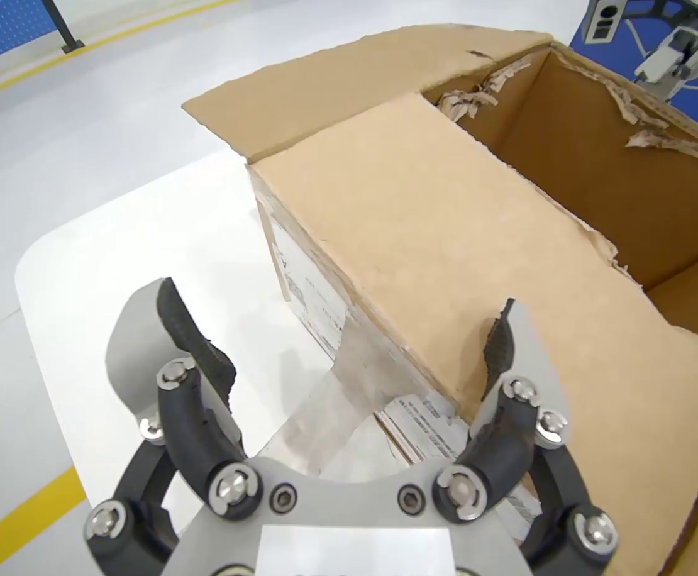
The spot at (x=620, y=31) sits 69.7 cm from the camera.
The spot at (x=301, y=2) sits 206.5 cm from the camera.
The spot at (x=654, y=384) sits 11.4 cm from the camera.
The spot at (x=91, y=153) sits 128.4 cm from the camera.
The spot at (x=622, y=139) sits 24.9 cm from the camera.
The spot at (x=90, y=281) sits 29.3 cm from the camera.
